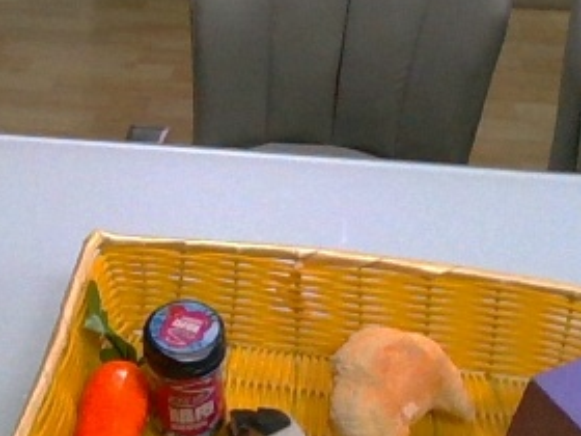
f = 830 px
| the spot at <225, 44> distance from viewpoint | 112.4 cm |
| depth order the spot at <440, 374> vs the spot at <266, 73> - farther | The spot at <266, 73> |
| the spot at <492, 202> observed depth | 78.5 cm |
